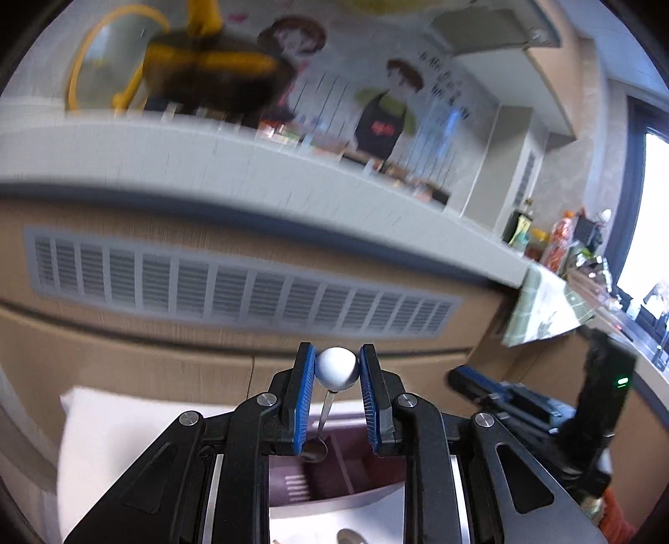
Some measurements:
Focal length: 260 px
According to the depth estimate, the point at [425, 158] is 85.4 centimeters from the camera.
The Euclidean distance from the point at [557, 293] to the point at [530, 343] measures 24.6 centimeters.
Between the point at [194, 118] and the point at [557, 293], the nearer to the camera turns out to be the point at [194, 118].
